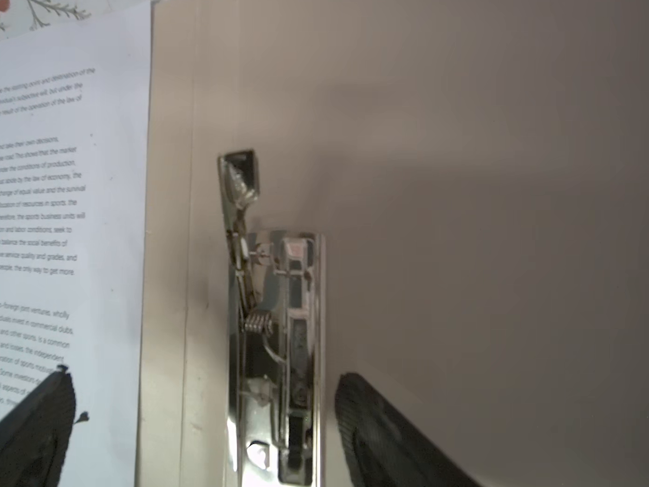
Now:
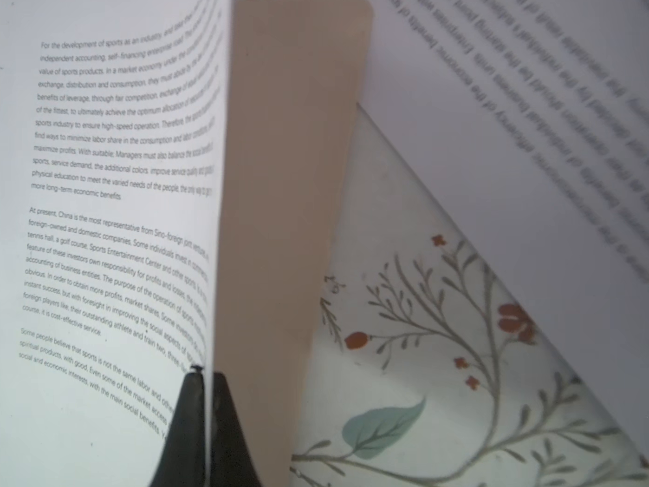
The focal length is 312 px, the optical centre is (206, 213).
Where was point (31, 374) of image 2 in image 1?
hidden
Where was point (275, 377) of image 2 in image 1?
hidden
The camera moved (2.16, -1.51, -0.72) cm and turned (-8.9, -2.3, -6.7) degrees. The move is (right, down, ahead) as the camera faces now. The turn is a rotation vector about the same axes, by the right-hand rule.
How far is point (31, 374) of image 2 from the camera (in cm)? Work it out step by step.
In image 1: hidden, so can't triangulate
Estimated depth: about 16.8 cm
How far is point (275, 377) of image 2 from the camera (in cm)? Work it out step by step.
In image 1: hidden, so can't triangulate
Estimated depth: about 12.9 cm
